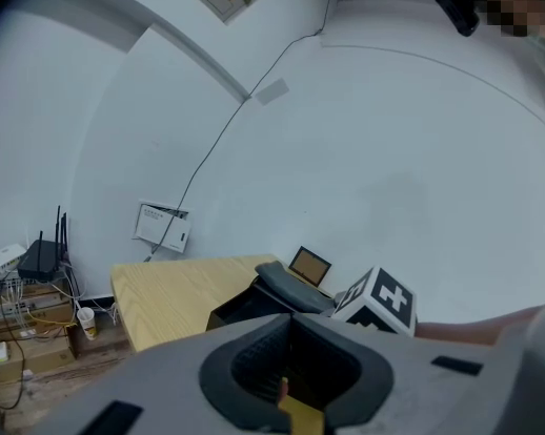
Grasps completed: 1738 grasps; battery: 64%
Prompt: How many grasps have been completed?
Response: 1738 grasps have been completed.

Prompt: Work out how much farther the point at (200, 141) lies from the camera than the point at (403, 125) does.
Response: 30.7 cm

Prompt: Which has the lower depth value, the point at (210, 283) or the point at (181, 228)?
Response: The point at (210, 283)

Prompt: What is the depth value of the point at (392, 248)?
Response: 48.0 cm

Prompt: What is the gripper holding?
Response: Nothing that can be clearly seen.

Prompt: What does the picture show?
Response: A wide-angle view of a white-walled room with a light wooden table, a black-and-white marker cube, some dark items, and networking gear with cables on the left.

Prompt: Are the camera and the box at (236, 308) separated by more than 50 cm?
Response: No

